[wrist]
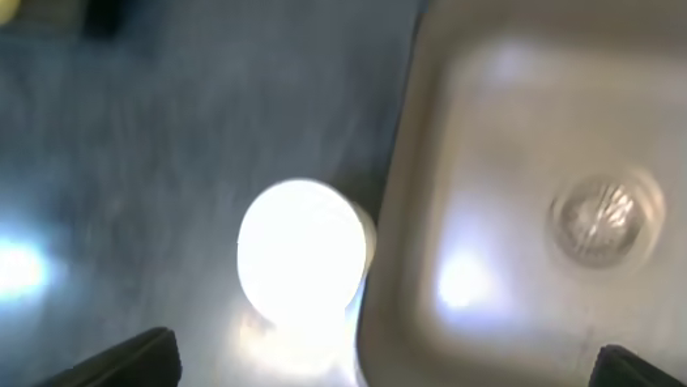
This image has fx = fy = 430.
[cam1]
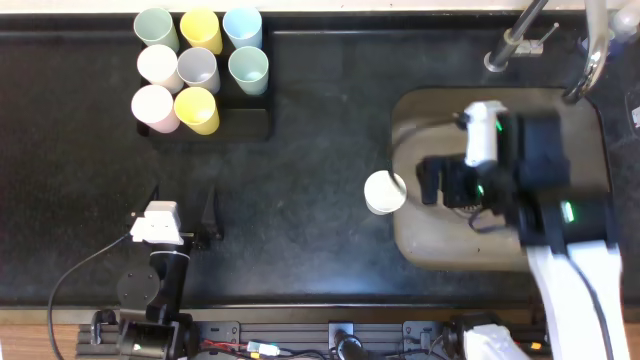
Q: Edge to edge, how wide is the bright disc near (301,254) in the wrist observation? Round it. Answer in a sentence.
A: The true width of the bright disc near (301,254) in the wrist observation is 0.07 m.
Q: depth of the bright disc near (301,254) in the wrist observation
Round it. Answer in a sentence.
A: Along the camera's viewing axis, the bright disc near (301,254) in the wrist observation is 0.23 m out.
